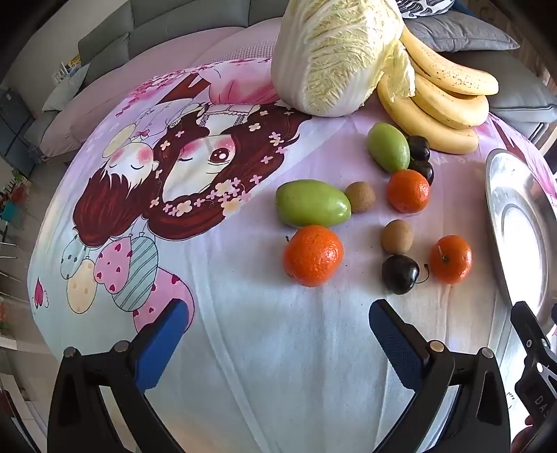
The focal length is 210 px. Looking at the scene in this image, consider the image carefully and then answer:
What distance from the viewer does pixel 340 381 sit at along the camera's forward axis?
0.392ft

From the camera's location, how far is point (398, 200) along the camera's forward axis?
0.149 meters

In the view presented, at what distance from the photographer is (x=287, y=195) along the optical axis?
147 millimetres

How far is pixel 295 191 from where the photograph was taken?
5.75 inches

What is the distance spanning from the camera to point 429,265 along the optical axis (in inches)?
5.56

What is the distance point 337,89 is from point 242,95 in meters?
0.148

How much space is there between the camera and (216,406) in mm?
120

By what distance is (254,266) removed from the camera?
0.517ft

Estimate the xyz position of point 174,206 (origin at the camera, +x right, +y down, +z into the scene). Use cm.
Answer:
(-10.0, -3.2, 18.9)

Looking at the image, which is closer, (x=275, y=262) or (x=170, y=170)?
(x=275, y=262)

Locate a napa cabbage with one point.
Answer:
[334,52]

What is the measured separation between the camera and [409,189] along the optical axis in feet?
0.450

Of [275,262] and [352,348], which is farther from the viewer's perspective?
[275,262]

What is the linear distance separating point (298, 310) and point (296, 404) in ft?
0.232

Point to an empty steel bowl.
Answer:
(501, 223)

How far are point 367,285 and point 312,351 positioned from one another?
60mm

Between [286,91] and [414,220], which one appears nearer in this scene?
[414,220]

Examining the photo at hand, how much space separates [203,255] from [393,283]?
0.477ft

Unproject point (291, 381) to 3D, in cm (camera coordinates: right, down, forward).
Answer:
(1.0, 9.8, 12.4)
